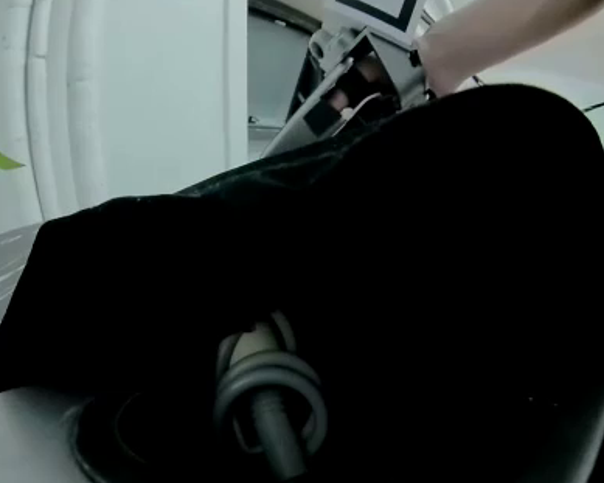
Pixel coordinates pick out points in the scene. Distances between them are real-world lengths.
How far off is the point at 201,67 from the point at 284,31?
0.914 metres

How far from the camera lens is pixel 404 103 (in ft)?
0.474

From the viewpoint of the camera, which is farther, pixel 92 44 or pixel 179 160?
pixel 179 160

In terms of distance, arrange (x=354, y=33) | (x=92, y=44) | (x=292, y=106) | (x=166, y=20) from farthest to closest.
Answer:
(x=292, y=106) > (x=166, y=20) > (x=92, y=44) > (x=354, y=33)

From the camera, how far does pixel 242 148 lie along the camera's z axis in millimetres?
996

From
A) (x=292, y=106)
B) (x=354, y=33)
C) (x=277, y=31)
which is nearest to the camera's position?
(x=354, y=33)

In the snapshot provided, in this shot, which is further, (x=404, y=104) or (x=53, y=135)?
(x=53, y=135)

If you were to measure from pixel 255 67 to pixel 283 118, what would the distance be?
1.866 ft

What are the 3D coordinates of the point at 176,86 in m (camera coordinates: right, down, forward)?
(-0.439, -0.571, 0.672)

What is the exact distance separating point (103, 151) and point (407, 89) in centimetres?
69.4

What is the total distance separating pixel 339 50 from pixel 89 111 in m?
0.629

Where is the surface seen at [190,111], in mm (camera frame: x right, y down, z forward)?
(-413, -503, 752)

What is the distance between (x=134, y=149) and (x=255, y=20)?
3.697ft

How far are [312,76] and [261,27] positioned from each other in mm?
577

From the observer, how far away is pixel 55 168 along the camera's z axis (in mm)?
377

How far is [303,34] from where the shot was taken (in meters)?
1.328

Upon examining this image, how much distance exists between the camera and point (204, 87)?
2.492ft

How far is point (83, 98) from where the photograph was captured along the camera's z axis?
0.361 m

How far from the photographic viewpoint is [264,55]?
1.260 m

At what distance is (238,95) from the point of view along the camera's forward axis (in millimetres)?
881

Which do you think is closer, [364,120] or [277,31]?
[364,120]

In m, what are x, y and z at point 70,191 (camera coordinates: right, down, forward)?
(-0.595, -0.127, 0.424)

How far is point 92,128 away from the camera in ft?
1.338
